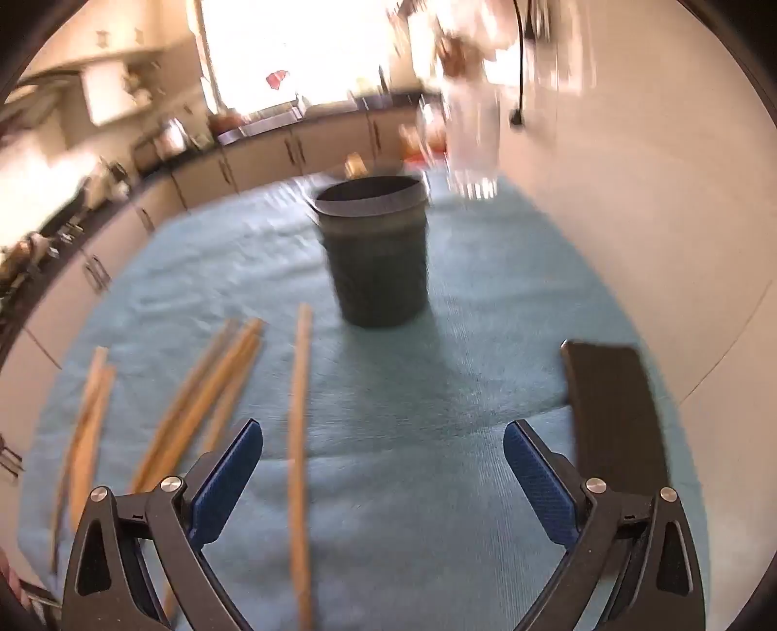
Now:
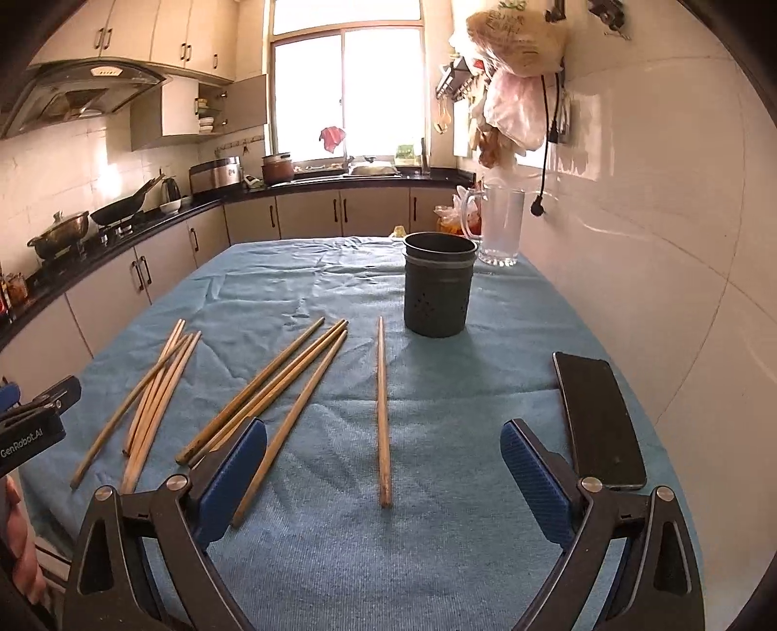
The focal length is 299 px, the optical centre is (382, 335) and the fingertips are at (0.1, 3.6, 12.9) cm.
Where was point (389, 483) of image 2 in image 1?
[309, 598]
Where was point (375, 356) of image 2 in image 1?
[294, 379]
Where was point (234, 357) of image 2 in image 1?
[142, 396]
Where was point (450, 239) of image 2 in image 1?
[392, 186]
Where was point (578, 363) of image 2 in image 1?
[596, 358]
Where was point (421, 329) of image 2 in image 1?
[361, 320]
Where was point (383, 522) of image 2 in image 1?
out of view
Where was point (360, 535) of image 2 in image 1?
out of view
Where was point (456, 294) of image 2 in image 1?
[405, 265]
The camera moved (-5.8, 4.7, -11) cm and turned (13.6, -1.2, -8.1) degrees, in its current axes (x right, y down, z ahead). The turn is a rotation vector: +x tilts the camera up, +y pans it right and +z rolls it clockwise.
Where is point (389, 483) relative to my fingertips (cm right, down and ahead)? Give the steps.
Match in image 1: (309, 598)
Lens distortion: too large to triangulate
Depth by eye ≈ 17.7 cm
Right of the camera ≈ 0.4 cm
Down from the camera ≈ 9.6 cm
From the fingertips = (right, down, depth) - fingertips = (0.4, 9.6, 17.7) - (0.1, 3.6, 12.9) = (0.3, 6.0, 4.8) cm
Is that point where the fingertips would close? no
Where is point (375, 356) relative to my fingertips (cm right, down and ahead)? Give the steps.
Match in image 1: (294, 379)
Lens distortion: small
With the camera's turn undone = (294, 379) rotated by (-13.6, 1.2, 8.1) degrees = (285, 441)
Shift in x = 285 - 375 = -90 px
Pixels from centre = 285 - 382 = -97 px
Depth = (focal length * move right - pixels from centre * move ahead) / shift = (299 * (-5.8) - (-97) * (-11)) / (-90) = (-1734.2 - 1067) / (-90) = -2801.2 / (-90) = 31.1 cm
Right of the camera = (x - centre x) * depth / focal length = (375 - 382) * 31.1 / 299 = -0.7 cm
Down from the camera = (y - centre y) * depth / focal length = (356 - 335) * 31.1 / 299 = 2.2 cm
From the fingertips = (right, down, depth) - fingertips = (-0.7, 2.2, 31.1) - (0.1, 3.6, 12.9) = (-0.8, -1.4, 18.2) cm
Is that point where the fingertips would close? no
